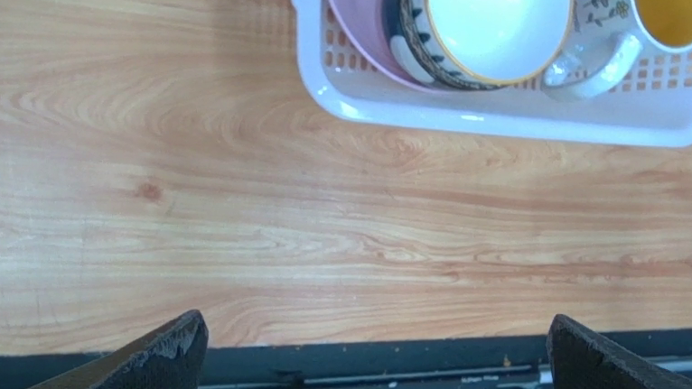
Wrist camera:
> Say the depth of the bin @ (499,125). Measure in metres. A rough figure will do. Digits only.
0.39
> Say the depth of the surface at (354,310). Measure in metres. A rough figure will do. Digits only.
0.48
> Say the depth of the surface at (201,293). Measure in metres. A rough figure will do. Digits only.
0.44
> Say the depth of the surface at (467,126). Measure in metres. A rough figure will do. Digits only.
0.39
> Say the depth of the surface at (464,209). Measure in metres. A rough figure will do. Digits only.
0.51
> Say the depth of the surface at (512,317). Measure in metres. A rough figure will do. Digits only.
0.54
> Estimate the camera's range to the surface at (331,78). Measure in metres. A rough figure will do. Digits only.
0.45
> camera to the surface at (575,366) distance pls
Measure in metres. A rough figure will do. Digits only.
0.12
